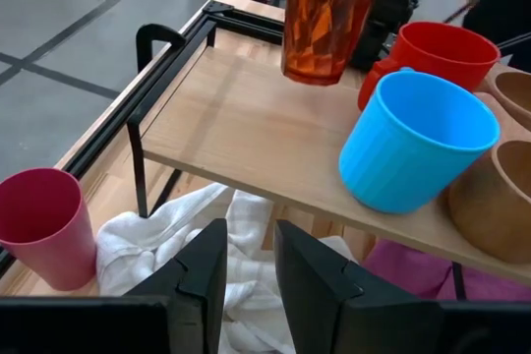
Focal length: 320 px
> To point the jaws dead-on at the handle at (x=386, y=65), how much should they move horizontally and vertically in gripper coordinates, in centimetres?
Right 13.3 cm / up 5.5 cm.
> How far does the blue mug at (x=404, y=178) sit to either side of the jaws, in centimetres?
Right 12.0 cm.
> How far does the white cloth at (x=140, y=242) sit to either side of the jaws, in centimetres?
Left 11.1 cm.
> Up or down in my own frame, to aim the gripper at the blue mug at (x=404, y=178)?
Down.
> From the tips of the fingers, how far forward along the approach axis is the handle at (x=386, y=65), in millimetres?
205 mm.
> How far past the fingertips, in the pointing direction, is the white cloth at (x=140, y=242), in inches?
8.9 in.
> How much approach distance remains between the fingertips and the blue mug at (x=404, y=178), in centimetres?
12.2 cm.
